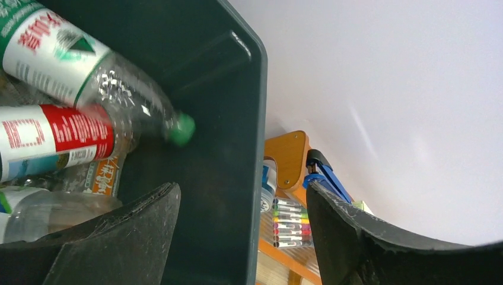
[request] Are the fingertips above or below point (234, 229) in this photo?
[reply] Above
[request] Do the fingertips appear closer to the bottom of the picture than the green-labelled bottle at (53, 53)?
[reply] Yes
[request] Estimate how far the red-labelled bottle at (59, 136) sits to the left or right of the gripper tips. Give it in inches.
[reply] Left 6.2 in
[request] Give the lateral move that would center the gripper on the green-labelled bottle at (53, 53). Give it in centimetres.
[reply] Left 16.8 cm
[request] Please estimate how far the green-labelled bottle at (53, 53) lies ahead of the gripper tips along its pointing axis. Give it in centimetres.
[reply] About 12.5 cm
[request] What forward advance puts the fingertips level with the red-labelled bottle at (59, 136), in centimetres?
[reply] About 6.6 cm
